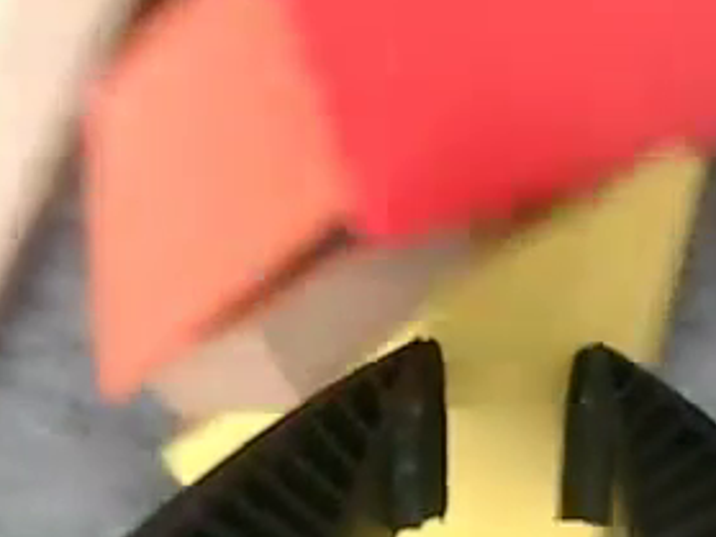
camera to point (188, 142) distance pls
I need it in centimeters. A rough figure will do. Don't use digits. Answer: Twelve centimetres.
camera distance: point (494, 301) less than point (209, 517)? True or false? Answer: False.
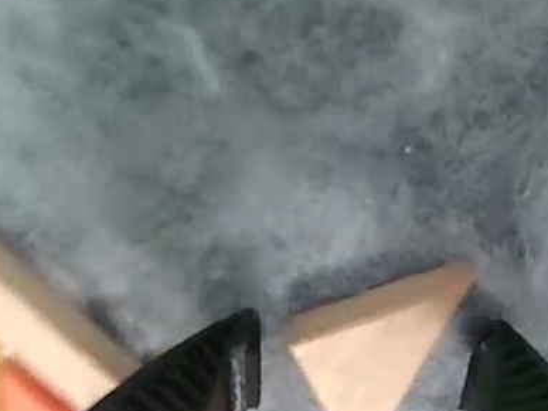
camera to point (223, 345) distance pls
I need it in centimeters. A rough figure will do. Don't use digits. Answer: Eleven centimetres.
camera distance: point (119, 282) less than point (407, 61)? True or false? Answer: False.
